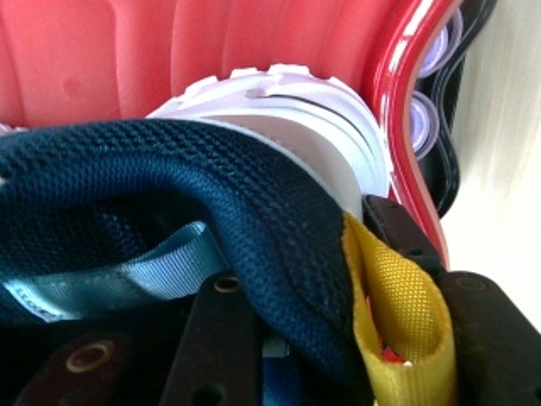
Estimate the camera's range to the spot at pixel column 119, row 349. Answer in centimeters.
6.1 cm
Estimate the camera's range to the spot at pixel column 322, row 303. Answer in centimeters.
6.9 cm
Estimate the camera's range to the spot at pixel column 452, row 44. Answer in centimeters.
27.2 cm
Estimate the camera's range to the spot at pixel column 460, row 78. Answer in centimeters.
38.5 cm
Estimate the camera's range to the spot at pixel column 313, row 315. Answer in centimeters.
6.8 cm
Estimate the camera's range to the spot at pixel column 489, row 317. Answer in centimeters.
6.1 cm
